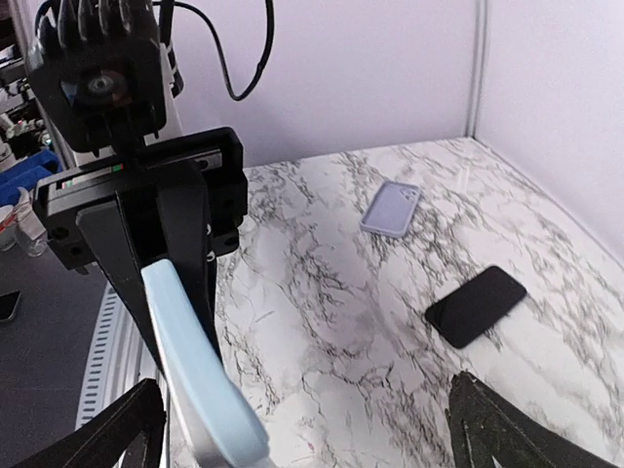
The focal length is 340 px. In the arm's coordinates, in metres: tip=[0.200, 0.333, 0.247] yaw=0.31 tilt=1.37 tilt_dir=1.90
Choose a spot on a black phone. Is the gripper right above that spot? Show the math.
Black phone: at (475, 306)
Spot straight below the gripper: below the image
Offset right in the image ≈ 0.203 m
Offset up in the image ≈ 0.202 m
Image right, in the arm's axes = (cos(yaw), sin(yaw)) = (cos(0.31), sin(0.31)) = (0.952, 0.305)
Image up, in the arm's axes = (-sin(yaw), cos(yaw)) = (-0.305, 0.952)
Move = offset right × image right + offset up × image up = 0.203 × (0.952, 0.305) + 0.202 × (-0.305, 0.952) = (0.132, 0.254) m
New position = tip + move = (0.200, 0.333) + (0.132, 0.254) = (0.332, 0.587) m
Distance to move = √(0.132² + 0.254²) = 0.286 m
Lined up (within 0.02 m)? 0.286 ≥ 0.02, so no
